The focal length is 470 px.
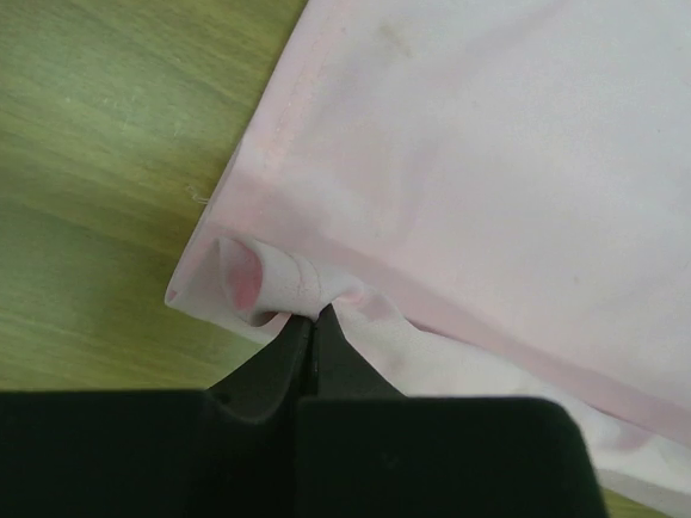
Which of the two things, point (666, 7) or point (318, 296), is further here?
point (666, 7)

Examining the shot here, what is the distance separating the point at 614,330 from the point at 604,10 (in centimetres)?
17.3

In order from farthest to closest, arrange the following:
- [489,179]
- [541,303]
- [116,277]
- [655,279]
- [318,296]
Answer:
[655,279] > [541,303] > [489,179] > [116,277] > [318,296]

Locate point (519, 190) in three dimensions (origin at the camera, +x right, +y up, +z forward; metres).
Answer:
(0.087, 0.034, 0.234)

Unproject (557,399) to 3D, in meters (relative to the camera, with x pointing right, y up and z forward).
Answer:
(0.117, -0.077, 0.260)

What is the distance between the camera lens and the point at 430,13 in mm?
202

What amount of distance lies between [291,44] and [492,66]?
0.095m

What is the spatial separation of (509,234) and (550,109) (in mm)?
65

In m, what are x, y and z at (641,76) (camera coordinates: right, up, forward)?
(0.157, 0.097, 0.248)

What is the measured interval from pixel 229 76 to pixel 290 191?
1.98 inches

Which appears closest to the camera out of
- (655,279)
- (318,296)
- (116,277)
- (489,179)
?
(318,296)

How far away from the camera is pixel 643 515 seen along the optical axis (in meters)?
0.312

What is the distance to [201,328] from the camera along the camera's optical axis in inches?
7.57

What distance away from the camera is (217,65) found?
0.580 ft

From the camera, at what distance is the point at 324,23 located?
0.615 ft

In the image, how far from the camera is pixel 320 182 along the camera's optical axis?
19.9cm

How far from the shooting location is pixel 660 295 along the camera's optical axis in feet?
0.927

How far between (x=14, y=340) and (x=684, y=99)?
34.7 cm

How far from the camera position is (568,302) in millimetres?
258

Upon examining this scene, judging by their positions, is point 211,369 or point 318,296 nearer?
point 318,296

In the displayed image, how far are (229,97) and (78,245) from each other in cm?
8.0

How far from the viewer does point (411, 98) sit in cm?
20.6
